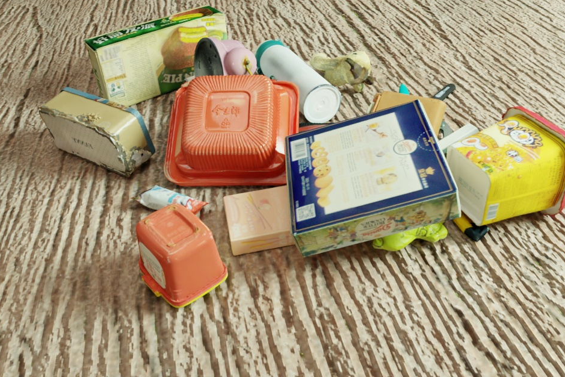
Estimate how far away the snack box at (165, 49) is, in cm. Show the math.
Edges: (93, 71), (227, 32)
Actual size parallel to the image plane: about 24.6 cm
Apparent size = sqrt((227 - 93)^2 + (71 - 32)^2) = 140 px
Focal length: about 550 px
Distance from the camera = focal length * actual size / apparent size = 550 * 24.6 / 140 = 96.6 cm
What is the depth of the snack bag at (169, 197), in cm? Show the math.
Edges: (142, 193), (198, 212)
Actual size parallel to the image plane: about 7.8 cm
Apparent size = sqrt((198 - 142)^2 + (212 - 193)^2) = 59 px
Distance from the camera = focal length * actual size / apparent size = 550 * 7.8 / 59 = 72.7 cm
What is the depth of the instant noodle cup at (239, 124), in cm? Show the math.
Edges: (168, 131), (298, 131)
Actual size parallel to the image plane: about 17.8 cm
Apparent size = 298 - 168 = 130 px
Distance from the camera = focal length * actual size / apparent size = 550 * 17.8 / 130 = 75.3 cm
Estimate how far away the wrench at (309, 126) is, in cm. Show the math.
Edges: (300, 131), (452, 129)
Actual size parallel to the image plane: about 22.4 cm
Apparent size = sqrt((452 - 300)^2 + (131 - 129)^2) = 152 px
Distance from the camera = focal length * actual size / apparent size = 550 * 22.4 / 152 = 81.1 cm
